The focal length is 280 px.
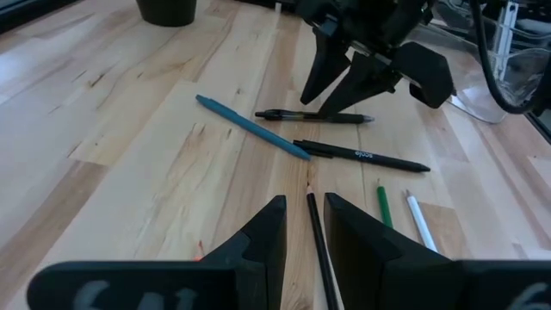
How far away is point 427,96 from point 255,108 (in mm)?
176

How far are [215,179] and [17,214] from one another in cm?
13.8

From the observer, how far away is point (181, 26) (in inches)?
17.50

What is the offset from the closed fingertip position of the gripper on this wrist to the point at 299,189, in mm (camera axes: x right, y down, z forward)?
(8, 10, 139)

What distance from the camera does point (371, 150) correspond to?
305 mm

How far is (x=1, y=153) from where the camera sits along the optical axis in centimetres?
22.3

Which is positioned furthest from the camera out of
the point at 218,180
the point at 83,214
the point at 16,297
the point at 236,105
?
the point at 236,105

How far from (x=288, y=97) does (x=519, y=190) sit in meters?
0.276

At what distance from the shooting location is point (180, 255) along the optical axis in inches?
7.51

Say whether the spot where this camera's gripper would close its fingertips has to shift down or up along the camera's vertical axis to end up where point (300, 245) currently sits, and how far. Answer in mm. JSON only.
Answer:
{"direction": "down", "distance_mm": 48}

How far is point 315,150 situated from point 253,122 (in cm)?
7.1

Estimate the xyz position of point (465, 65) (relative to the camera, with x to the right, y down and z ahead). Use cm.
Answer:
(34.8, -17.2, 51.4)

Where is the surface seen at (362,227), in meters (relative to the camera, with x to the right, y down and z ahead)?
(0.022, 0.019, 0.075)

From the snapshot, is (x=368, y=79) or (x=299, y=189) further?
(x=368, y=79)

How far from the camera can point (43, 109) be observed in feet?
0.872

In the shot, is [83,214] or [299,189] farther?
[299,189]

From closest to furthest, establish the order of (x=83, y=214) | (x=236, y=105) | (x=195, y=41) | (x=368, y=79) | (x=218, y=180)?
(x=83, y=214) → (x=218, y=180) → (x=368, y=79) → (x=236, y=105) → (x=195, y=41)

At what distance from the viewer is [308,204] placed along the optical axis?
23.7 cm

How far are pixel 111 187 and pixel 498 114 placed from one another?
48.9cm

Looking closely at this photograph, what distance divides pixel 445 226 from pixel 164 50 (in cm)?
39.6

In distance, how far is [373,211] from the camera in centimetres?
24.6

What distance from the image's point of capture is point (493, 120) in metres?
0.390

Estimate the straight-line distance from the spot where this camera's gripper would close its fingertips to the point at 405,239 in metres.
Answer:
0.047

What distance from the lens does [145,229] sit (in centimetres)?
20.0

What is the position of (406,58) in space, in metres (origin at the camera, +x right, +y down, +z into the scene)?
(0.106, -0.082, 0.229)

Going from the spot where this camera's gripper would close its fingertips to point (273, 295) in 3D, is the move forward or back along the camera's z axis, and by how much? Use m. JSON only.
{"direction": "back", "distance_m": 0.046}

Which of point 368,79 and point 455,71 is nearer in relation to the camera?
point 368,79
